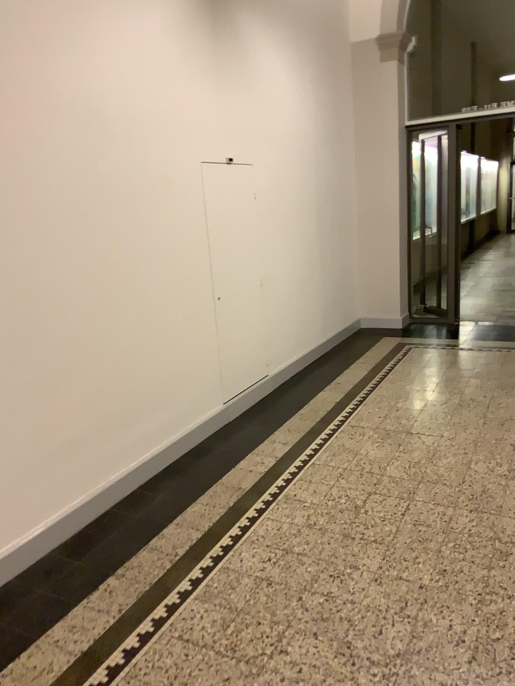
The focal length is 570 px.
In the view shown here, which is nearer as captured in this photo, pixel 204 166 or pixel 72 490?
pixel 72 490

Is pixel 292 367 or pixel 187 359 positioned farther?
pixel 292 367

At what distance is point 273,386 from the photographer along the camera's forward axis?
4570mm

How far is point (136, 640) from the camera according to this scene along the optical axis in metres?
1.98

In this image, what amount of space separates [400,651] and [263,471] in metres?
1.40

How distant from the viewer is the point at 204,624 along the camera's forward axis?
2.03 meters

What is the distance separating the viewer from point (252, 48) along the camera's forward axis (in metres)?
4.11

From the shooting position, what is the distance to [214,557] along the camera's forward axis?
2.43 metres

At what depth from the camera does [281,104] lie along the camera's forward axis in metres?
4.56

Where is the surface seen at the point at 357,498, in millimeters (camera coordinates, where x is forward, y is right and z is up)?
(2812, 496, -807)

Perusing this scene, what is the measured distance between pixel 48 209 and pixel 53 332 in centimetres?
55

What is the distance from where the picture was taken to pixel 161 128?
319 cm

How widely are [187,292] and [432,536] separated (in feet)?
6.43

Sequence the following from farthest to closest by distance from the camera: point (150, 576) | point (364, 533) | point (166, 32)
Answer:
1. point (166, 32)
2. point (364, 533)
3. point (150, 576)

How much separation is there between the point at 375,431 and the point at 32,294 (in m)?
2.21

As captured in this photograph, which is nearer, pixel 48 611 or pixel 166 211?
pixel 48 611

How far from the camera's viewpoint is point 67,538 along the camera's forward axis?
263 cm

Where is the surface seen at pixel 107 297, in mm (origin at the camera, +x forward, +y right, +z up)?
(2889, -757, 193)

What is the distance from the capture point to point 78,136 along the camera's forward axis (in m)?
2.65

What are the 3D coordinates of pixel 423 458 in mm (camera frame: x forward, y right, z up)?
(3186, 938, -688)

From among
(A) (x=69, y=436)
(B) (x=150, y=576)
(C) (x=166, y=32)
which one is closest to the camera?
(B) (x=150, y=576)

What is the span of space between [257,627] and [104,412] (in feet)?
4.44

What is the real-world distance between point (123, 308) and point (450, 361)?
2994mm
